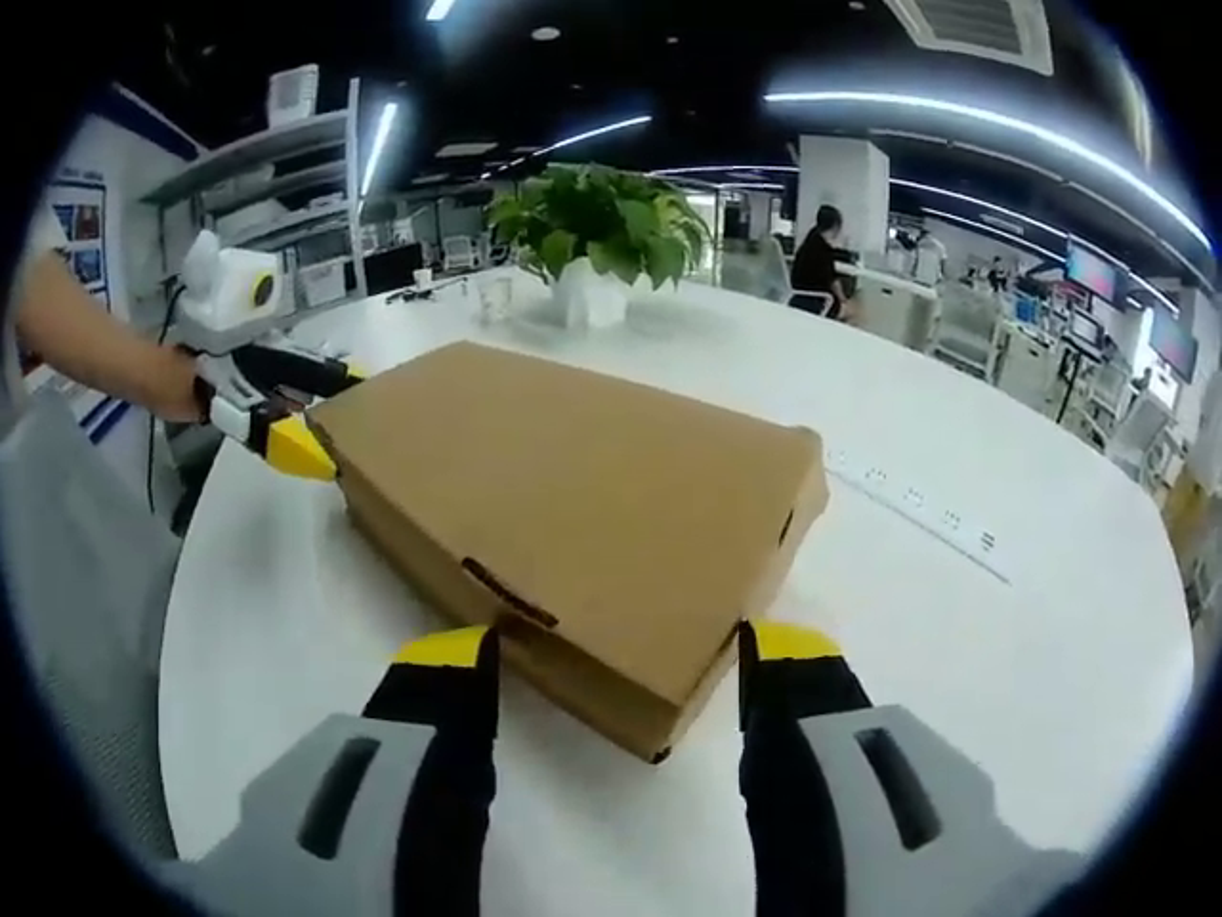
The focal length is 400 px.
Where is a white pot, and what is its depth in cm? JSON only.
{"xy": [587, 297], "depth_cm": 64.8}
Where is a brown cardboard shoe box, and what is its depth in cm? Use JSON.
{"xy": [608, 516], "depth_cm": 13.8}
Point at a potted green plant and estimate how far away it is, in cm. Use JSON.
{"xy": [592, 228], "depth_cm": 54.4}
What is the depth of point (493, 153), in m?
4.96
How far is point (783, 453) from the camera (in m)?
0.17
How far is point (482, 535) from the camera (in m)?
0.13
